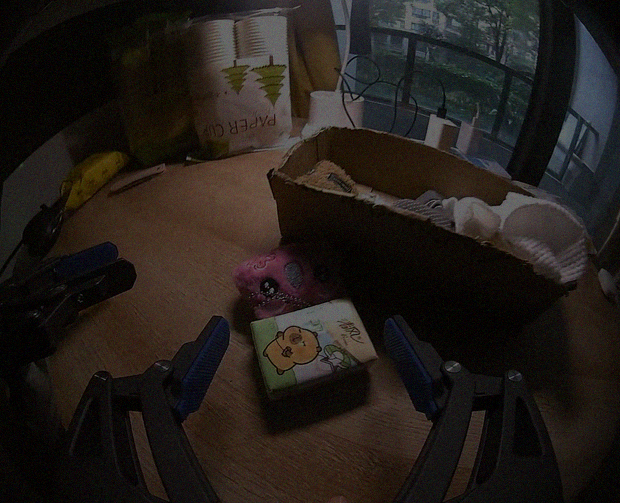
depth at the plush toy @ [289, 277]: 0.151 meters
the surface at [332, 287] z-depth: 0.156 meters
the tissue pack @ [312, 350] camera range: 0.121 meters
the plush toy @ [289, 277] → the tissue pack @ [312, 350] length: 0.050 meters
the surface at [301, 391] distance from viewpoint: 0.127 meters
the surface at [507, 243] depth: 0.128 meters
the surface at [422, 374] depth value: 0.069 meters
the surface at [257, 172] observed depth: 0.288 meters
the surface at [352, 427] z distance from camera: 0.111 meters
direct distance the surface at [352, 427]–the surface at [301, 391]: 0.039 meters
